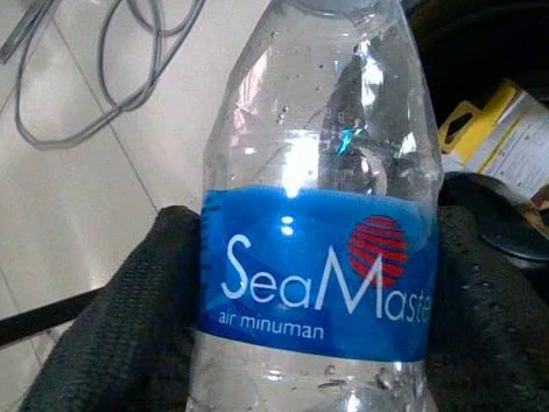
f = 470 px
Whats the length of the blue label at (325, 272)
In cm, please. 3.9 centimetres
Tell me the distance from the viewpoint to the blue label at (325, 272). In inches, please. 2.8 inches
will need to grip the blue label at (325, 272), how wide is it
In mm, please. 24 millimetres
